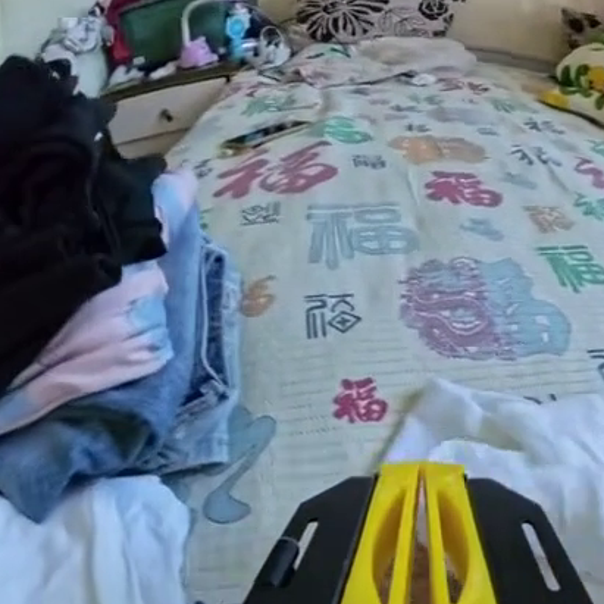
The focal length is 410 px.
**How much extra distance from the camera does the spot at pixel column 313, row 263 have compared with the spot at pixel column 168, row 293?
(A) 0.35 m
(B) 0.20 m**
(B)

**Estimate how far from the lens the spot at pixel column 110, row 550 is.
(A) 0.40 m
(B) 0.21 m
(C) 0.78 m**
(B)

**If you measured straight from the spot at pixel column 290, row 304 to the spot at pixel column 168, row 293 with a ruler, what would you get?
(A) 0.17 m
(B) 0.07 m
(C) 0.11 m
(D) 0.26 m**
(A)

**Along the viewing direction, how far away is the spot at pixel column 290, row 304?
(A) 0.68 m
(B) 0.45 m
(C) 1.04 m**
(B)

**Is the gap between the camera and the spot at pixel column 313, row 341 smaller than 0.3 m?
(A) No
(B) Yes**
(A)

